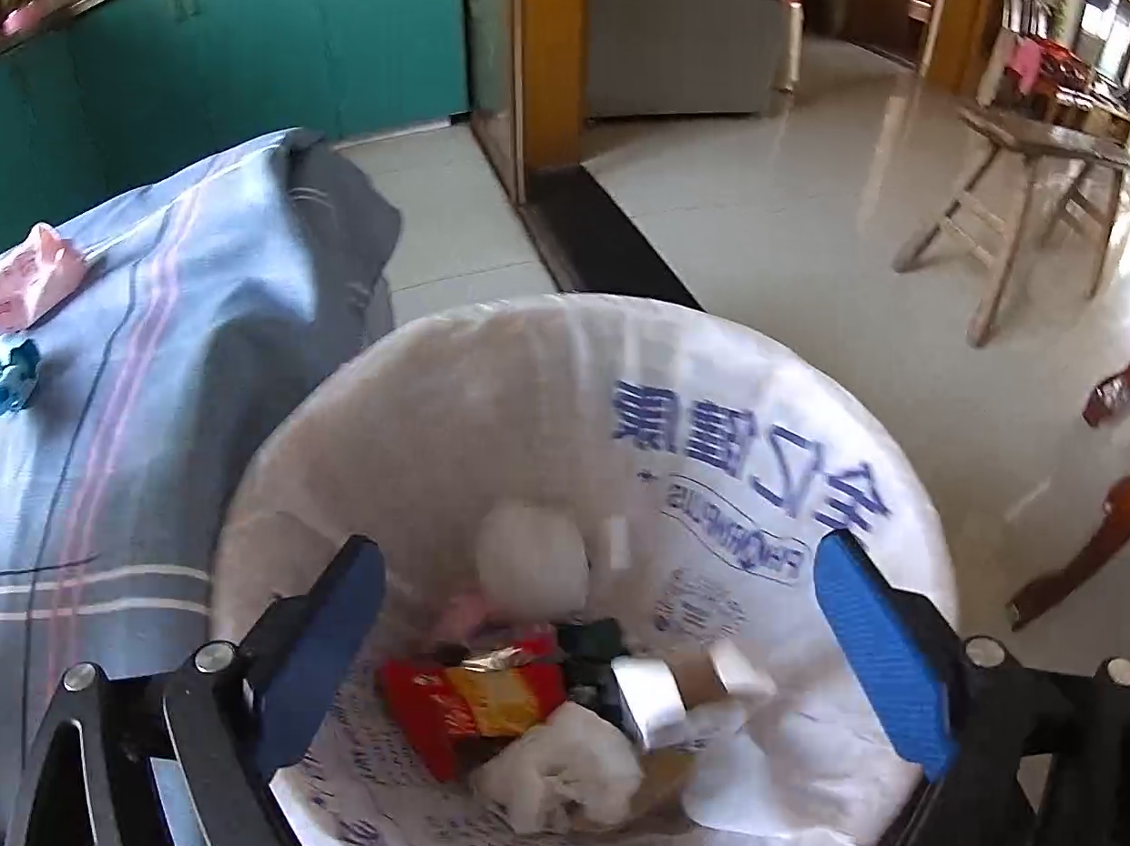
For someone opposite the camera, to bring the white ball at <532, 557> closer to the wooden stool at <1031, 196>, should I say move it to your right or left?

left

Approaching the wooden stool at <1031, 196> to sweep it apart from the red wrapper at <466, 700>: come at it from the right or left, in camera terms?

left

Which side of the photo is the white printed bag at <803, 414> not on, right or left?

left

For a time-of-flight sensor at the lens, would the white ball at <532, 557> or the wooden stool at <1031, 196> return its echo later? Answer the wooden stool at <1031, 196> or the white ball at <532, 557>.

the wooden stool

